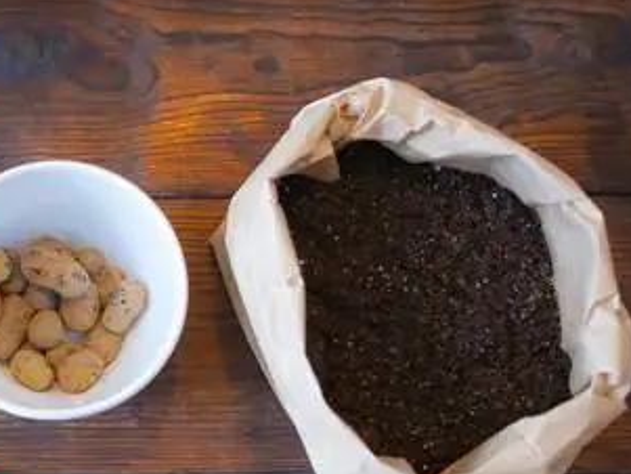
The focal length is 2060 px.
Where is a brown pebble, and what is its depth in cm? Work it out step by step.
Location: (55, 271)
Edges: (22, 254), (89, 288)
Size in pixels = √((89 − 22)² + (288 − 254)²) = 75 px
Real size ≈ 3.9 cm
Distance from the camera = focal length × real size ÷ size in pixels = 2060 × 3.9 ÷ 75 = 107.1 cm
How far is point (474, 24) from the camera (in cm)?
113.9
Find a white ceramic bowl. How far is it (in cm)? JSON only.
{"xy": [70, 221], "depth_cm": 108.9}
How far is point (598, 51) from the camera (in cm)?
114.2
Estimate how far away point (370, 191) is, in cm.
105.7
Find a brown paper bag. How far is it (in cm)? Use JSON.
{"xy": [288, 370], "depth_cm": 100.2}
